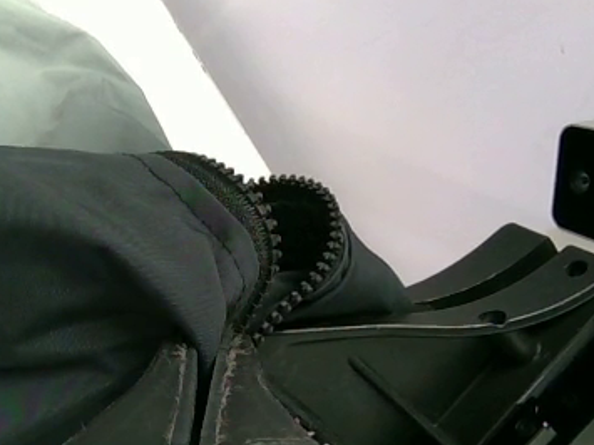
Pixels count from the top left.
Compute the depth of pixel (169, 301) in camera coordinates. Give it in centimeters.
13 centimeters.

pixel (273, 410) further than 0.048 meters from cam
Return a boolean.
True

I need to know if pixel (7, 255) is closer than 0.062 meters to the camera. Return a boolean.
False

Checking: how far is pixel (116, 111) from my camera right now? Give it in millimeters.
386 millimeters.

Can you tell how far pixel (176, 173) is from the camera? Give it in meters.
0.15 meters.

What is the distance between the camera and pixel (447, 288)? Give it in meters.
0.22 meters.

